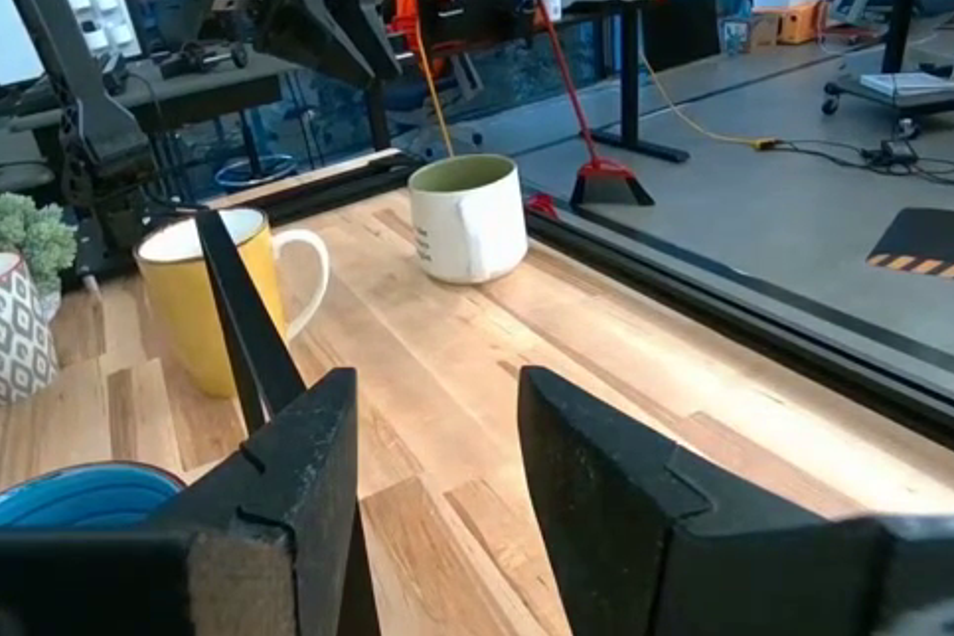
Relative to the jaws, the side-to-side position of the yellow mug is 16 centimeters to the left.
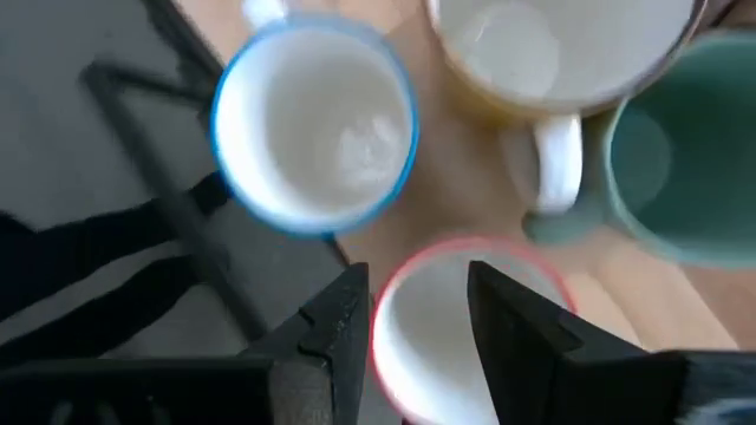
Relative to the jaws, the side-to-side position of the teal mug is 17 centimeters to the right.
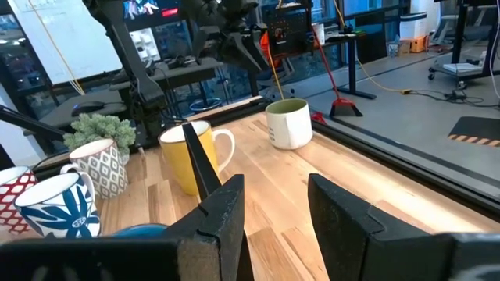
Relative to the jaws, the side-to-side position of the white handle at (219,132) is 8 centimeters to the left.
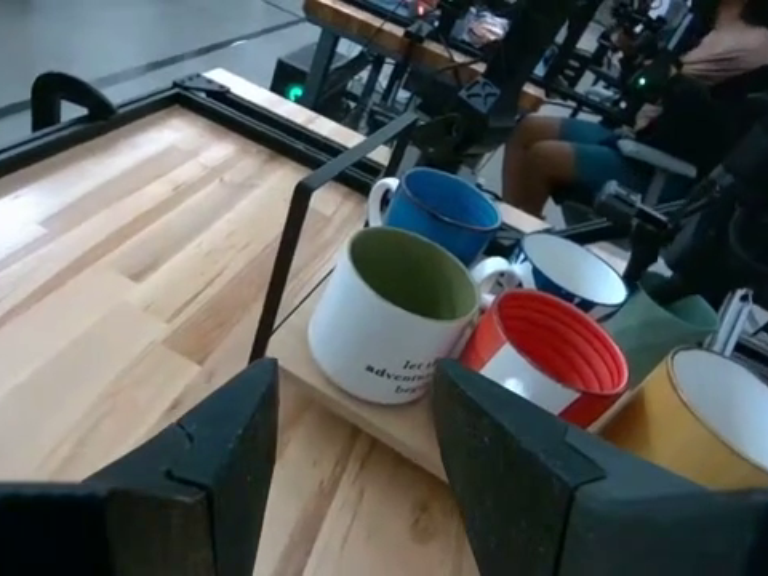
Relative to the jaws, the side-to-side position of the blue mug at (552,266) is 16 centimeters to the right.
